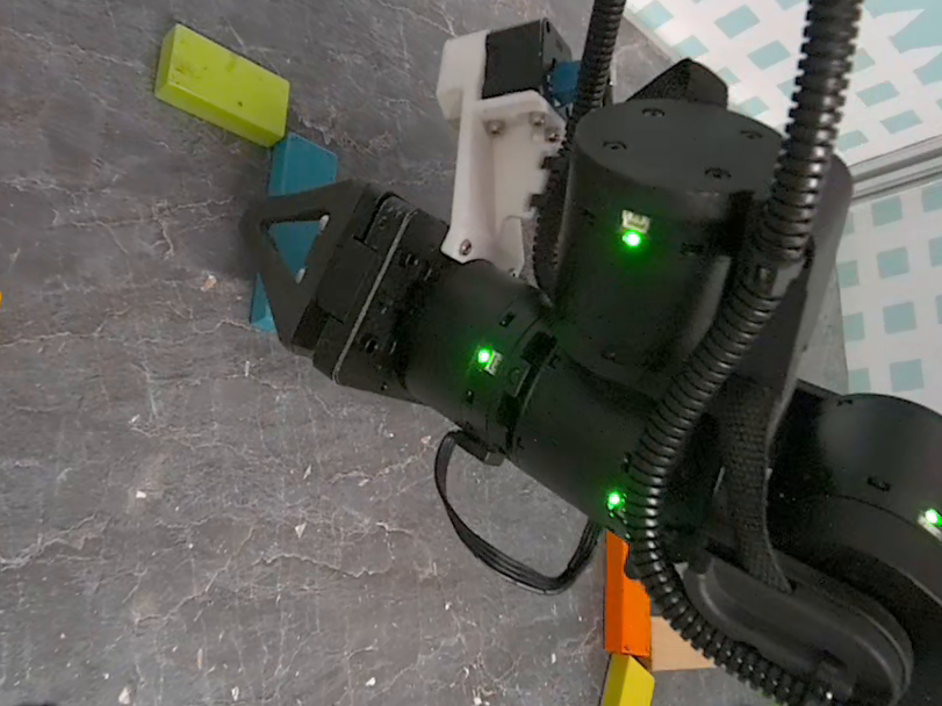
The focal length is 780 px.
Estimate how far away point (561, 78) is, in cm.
29.7
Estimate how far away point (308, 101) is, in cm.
40.5
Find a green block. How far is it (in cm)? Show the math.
Location: (214, 85)
Edges: (160, 56), (286, 119)
Apparent span = sqrt((286 - 160)^2 + (119 - 56)^2) = 141 px
True span: about 6.2 cm
Distance from the camera = focal length * true span / apparent span = 780 * 6.2 / 141 = 34.3 cm
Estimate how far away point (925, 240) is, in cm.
82.6
